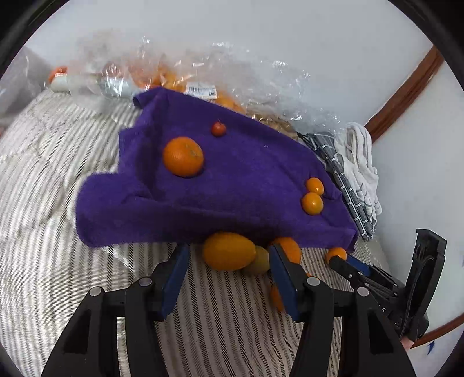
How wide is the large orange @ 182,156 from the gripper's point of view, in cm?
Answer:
3.9 centimetres
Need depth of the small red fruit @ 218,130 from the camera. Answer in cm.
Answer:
24.3 centimetres
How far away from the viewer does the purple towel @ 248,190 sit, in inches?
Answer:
8.5 inches
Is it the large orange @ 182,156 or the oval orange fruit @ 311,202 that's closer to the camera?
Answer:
the large orange
